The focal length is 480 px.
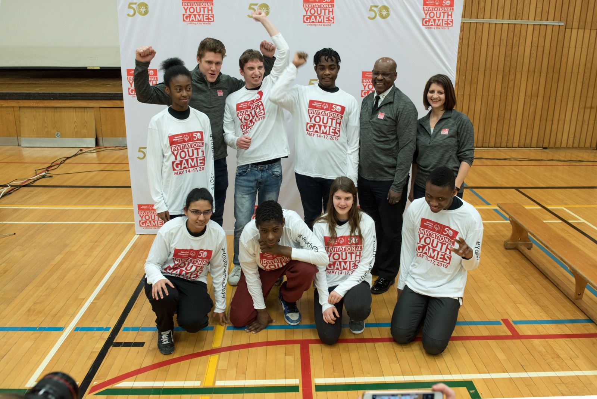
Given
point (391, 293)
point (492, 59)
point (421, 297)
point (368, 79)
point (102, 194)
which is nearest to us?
point (421, 297)

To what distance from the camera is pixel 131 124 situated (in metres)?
5.00

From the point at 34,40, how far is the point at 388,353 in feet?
32.9

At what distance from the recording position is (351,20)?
4.83m

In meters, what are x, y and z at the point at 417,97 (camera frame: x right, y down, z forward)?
(1.25, -1.07, 5.02)

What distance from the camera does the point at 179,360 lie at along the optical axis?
10.5 ft

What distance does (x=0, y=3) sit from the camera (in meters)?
9.64

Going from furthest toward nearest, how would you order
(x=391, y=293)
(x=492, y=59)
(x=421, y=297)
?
(x=492, y=59)
(x=391, y=293)
(x=421, y=297)

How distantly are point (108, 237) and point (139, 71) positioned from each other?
2369mm

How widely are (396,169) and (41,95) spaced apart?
7.54 metres

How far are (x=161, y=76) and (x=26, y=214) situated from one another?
2.49m

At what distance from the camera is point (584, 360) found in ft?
10.6

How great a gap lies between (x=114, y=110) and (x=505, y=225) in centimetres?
705

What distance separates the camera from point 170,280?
3381 millimetres

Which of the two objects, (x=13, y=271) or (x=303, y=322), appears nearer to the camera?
(x=303, y=322)

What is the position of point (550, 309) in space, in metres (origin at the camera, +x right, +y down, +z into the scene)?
(2.05, 0.90, 3.89)

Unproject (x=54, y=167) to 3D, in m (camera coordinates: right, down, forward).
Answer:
(-3.96, -0.52, 7.74)

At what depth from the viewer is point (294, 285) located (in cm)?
350

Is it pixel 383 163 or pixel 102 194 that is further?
pixel 102 194

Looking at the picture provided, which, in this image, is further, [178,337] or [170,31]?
[170,31]

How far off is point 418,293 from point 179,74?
7.44 ft

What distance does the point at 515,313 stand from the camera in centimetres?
383

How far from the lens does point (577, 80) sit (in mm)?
9148
